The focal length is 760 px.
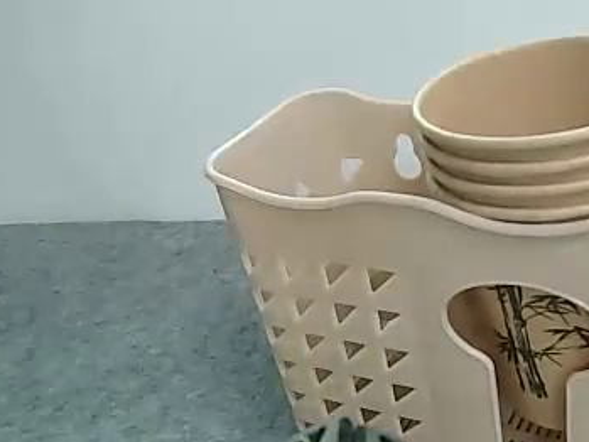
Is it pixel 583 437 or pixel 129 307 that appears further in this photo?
pixel 129 307

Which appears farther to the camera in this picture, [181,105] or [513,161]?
[181,105]

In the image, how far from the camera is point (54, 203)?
61.5 cm

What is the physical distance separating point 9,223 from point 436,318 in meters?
0.49

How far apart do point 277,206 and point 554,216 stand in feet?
0.27

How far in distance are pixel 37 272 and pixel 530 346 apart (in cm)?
42.3

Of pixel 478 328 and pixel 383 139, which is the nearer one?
pixel 478 328

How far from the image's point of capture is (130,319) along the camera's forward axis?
0.48 metres

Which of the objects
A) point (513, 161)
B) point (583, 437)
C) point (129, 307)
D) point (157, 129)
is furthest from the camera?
point (157, 129)

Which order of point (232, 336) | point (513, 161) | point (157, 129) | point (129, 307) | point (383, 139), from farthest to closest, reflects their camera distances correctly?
1. point (157, 129)
2. point (129, 307)
3. point (232, 336)
4. point (383, 139)
5. point (513, 161)

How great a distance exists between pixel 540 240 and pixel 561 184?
16 mm

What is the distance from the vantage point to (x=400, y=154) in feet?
0.93

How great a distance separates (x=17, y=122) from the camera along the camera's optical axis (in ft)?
1.92

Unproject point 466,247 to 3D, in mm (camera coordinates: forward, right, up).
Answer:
(200, 46, -7)

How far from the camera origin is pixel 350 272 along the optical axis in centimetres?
23.1

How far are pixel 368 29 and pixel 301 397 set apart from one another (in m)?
0.26

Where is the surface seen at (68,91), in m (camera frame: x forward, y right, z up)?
(0.558, -0.151, 0.086)

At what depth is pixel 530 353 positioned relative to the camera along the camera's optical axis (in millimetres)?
215

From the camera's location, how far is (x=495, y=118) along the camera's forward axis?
24.0 cm

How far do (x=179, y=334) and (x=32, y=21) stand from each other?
23.3 cm

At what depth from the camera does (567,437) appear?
0.736ft

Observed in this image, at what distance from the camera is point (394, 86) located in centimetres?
47.8

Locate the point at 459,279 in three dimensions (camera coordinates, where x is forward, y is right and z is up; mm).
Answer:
(208, 46, -16)
